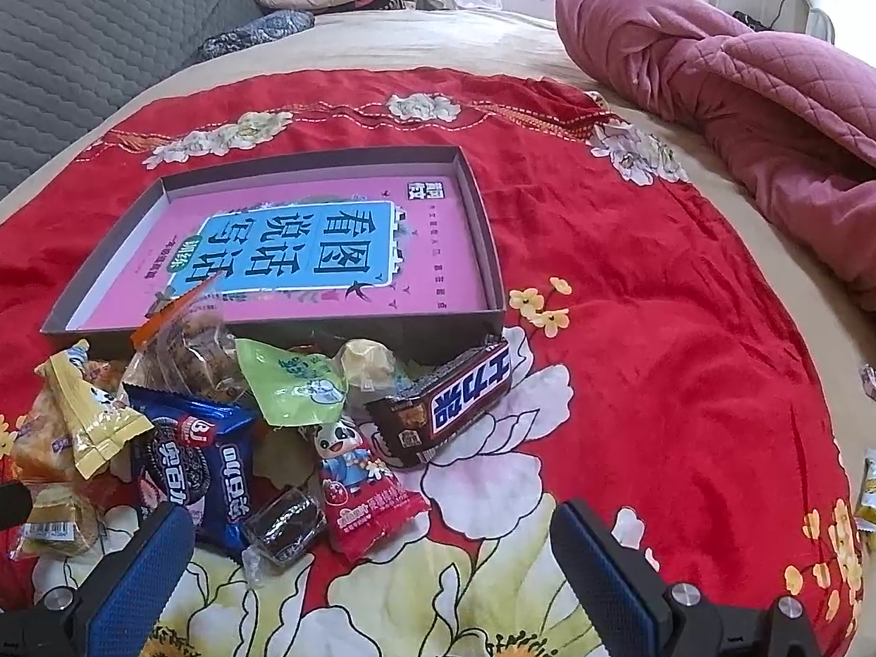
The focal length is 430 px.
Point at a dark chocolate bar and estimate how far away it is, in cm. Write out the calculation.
Pixel: (428, 412)
Edge pixels: (433, 371), (464, 429)
Size in the image = sqrt((464 - 433)^2 + (429 - 371)^2) = 66 px
Physical size ≈ 3.0 cm
Distance = focal length * physical size / size in the image = 430 * 3.0 / 66 = 19.5 cm
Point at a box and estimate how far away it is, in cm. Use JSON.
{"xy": [330, 247], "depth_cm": 30.5}
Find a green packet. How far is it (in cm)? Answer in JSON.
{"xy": [299, 390], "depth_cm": 17.5}
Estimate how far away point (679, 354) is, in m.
0.217
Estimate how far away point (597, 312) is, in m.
0.252
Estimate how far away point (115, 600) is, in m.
0.066
